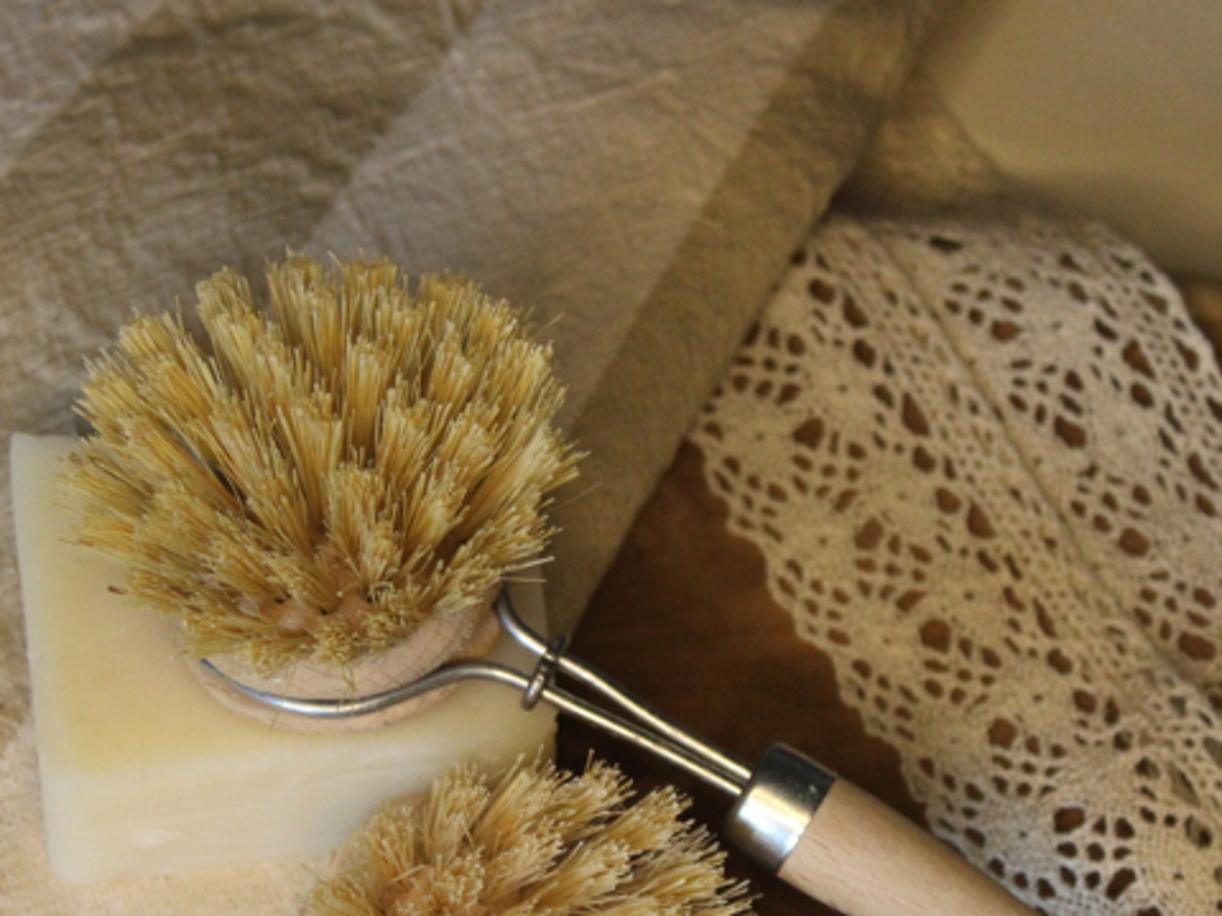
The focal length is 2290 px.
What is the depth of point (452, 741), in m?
0.266
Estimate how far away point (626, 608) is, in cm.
29.6
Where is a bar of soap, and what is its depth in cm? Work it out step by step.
Pixel: (184, 741)
Edges: (31, 659), (547, 751)
Apparent span = sqrt((547 - 31)^2 + (751 - 659)^2) = 524 px
Physical span: about 6.0 cm
Distance from the camera = focal length * physical span / apparent span = 2290 * 6.0 / 524 = 26.2 cm
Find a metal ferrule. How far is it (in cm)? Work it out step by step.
Pixel: (776, 807)
Edges: (746, 856), (807, 759)
Apparent span = sqrt((807 - 746)^2 + (856 - 759)^2) = 115 px
Physical span: about 1.3 cm
Distance from the camera = focal length * physical span / apparent span = 2290 * 1.3 / 115 = 25.9 cm
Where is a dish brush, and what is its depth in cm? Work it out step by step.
Pixel: (322, 468)
Edges: (77, 503), (557, 432)
Apparent span = sqrt((557 - 77)^2 + (503 - 432)^2) = 485 px
Physical span: about 5.3 cm
Distance from the camera = focal length * physical span / apparent span = 2290 * 5.3 / 485 = 25.0 cm
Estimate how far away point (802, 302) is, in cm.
30.6
